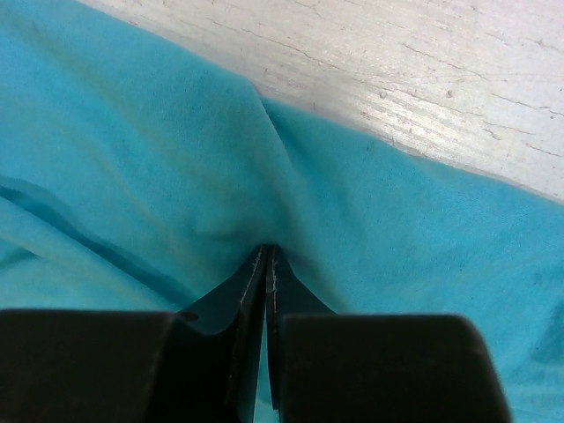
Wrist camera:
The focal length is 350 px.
How much distance separates the camera from the surface at (33, 282), in centimeters? Roughly is fine. 16
The surface at (121, 202) — depth, in centimeters? Roughly is fine. 14
What's the spatial distance between the surface at (121, 202) and the surface at (33, 282), in centimeters? Roughly is fine. 6
How far back from the lens is the surface at (111, 248), in centimeters? Roughly is fine. 15
What's the camera depth reading for the surface at (506, 352), in centimeters? Roughly is fine. 15
please estimate depth for the surface at (162, 219)
(in centimeters) Roughly is fine. 14
How far off is the surface at (162, 219) from the surface at (467, 296), in centimeters? Roughly is fine. 13
how far is it the surface at (506, 352) to the surface at (111, 248)
(in centimeters) Roughly is fine. 18
